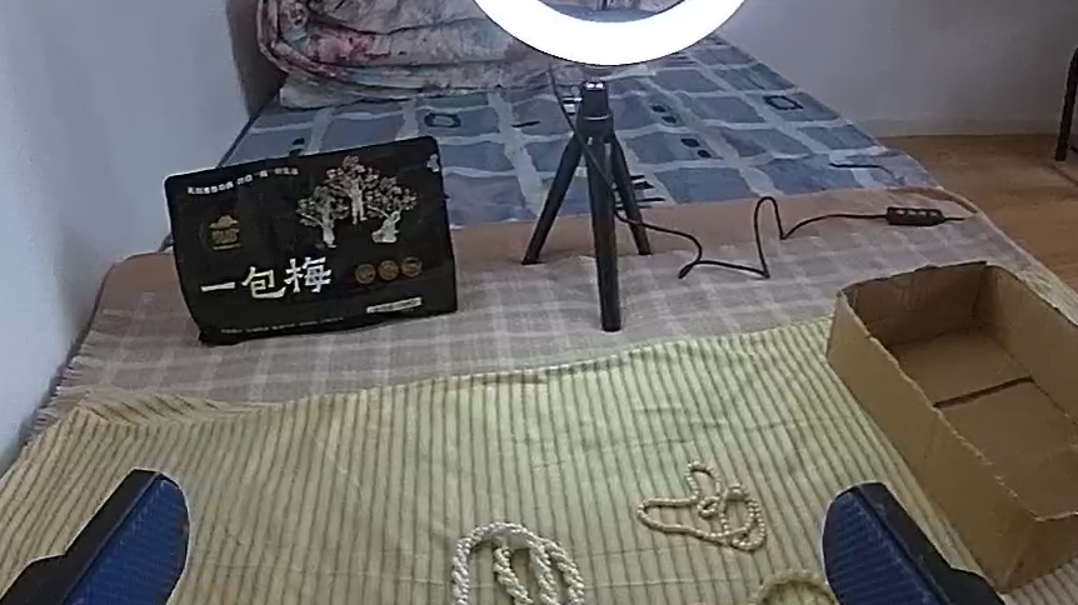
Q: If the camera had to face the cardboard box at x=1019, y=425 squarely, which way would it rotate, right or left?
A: Right
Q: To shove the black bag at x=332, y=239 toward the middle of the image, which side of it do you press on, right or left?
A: Left
